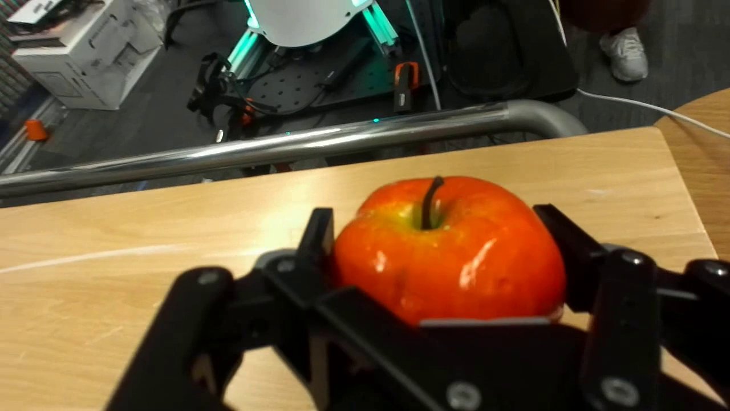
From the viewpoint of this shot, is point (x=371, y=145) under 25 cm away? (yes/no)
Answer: no
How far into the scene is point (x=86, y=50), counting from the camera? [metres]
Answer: approximately 1.860 m
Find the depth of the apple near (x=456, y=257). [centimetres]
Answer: approximately 12.2 cm
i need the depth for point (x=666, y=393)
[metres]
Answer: approximately 0.076 m
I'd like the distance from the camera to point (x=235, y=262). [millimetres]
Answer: approximately 305 mm
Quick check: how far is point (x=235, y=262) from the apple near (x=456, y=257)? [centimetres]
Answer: approximately 22.1 cm
